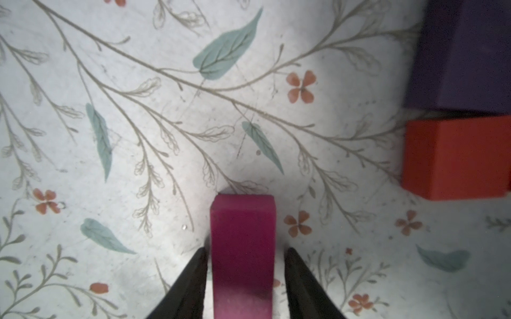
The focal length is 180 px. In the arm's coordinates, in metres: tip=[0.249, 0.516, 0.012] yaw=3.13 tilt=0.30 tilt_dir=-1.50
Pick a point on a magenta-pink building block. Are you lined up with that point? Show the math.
Magenta-pink building block: pixel (242, 234)
Spot straight below the gripper: (248, 258)
Offset right in the picture: about -0.002 m
Offset up in the picture: about 0.022 m
Picture right, in the arm's axes = (cos(yaw), sin(yaw)) = (cos(3.13), sin(3.13)) = (-1.000, 0.012)
Picture up, in the arm's axes = (-sin(yaw), cos(yaw)) = (-0.012, -1.000)
Move = offset right * picture right + offset up * picture up = -0.002 * (-1.000, 0.012) + 0.022 * (-0.012, -1.000) = (0.002, -0.022) m
Goal = tip + move = (0.249, 0.516) + (0.002, -0.022) = (0.251, 0.494) m
Distance to move = sqrt(0.002^2 + (-0.022)^2) = 0.022 m
Lined up (within 0.02 m)? 0.022 >= 0.02, so no
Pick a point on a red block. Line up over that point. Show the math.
Red block: pixel (456, 157)
Spot straight below the gripper: (248, 258)
Offset right in the picture: about 0.077 m
Offset up in the picture: about 0.055 m
Picture right, in the arm's axes = (cos(yaw), sin(yaw)) = (cos(3.13), sin(3.13)) = (-1.000, 0.012)
Picture up, in the arm's axes = (-sin(yaw), cos(yaw)) = (-0.012, -1.000)
Move = offset right * picture right + offset up * picture up = 0.077 * (-1.000, 0.012) + 0.055 * (-0.012, -1.000) = (-0.078, -0.054) m
Goal = tip + move = (0.249, 0.516) + (-0.078, -0.054) = (0.171, 0.462) m
Distance to move = sqrt((-0.078)^2 + (-0.054)^2) = 0.095 m
Lined up already (within 0.02 m)? 0.095 >= 0.02, so no
